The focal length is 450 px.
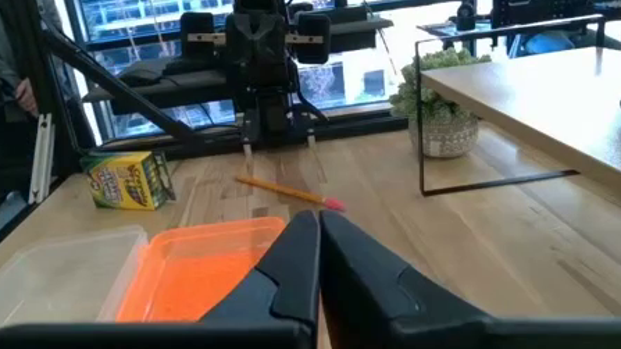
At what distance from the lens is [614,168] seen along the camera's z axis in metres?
0.233

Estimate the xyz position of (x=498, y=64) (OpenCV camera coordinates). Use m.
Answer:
(0.199, -0.118, 0.488)

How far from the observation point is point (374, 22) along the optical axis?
1.153m

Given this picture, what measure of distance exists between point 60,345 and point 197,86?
3.609 ft

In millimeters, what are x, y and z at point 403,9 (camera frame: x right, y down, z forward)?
(668, -1197, 3248)

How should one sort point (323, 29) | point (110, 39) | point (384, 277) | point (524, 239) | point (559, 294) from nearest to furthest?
point (384, 277), point (559, 294), point (524, 239), point (323, 29), point (110, 39)

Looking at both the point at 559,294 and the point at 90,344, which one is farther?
the point at 559,294

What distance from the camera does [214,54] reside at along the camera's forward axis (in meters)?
0.573

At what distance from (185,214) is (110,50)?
9.332 ft

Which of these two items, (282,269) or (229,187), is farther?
(229,187)

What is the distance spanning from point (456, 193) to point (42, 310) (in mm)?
458

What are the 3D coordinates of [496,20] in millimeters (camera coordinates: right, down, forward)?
(933, -778, 2291)

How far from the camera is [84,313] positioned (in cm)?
39.5

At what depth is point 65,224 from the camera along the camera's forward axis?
57.3 centimetres

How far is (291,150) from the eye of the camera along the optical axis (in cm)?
74.9

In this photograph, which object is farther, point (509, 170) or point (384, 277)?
point (509, 170)

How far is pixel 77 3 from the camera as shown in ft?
9.383

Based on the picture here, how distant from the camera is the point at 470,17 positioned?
2905 mm

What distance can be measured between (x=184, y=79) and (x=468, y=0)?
2.713 metres

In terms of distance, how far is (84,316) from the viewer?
394 mm

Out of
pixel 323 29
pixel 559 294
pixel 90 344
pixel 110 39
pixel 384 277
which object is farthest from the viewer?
pixel 110 39

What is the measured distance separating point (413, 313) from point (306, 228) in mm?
36

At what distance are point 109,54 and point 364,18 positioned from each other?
7.853 feet
